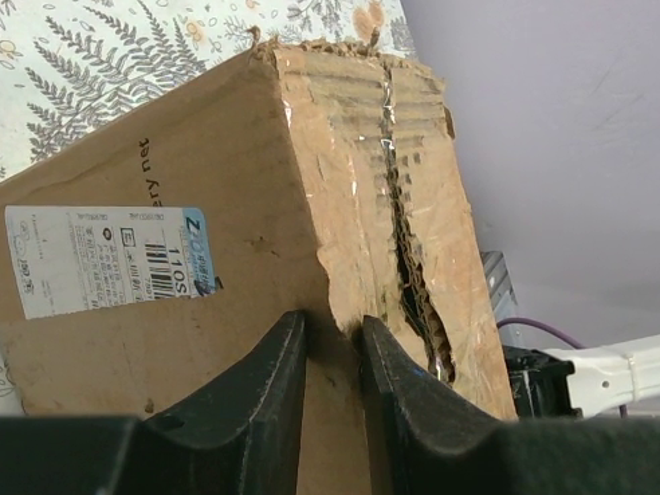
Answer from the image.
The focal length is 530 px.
The camera is separated from pixel 181,346 by 175 millimeters.
The camera sees pixel 592,228 at a depth of 700 millimeters.
From the lens, pixel 572,275 is about 740 millimeters away.
Measured from the camera, pixel 643,114 is 619 millimeters away.
